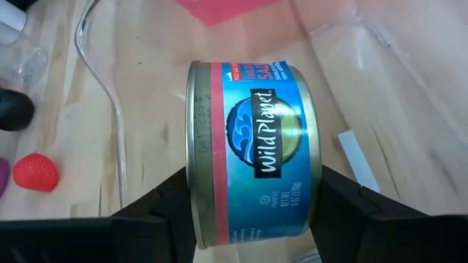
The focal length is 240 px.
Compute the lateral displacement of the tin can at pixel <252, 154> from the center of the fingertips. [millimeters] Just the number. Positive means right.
-4
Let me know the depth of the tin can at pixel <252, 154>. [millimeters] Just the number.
76
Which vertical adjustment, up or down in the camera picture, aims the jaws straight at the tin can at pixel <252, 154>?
up
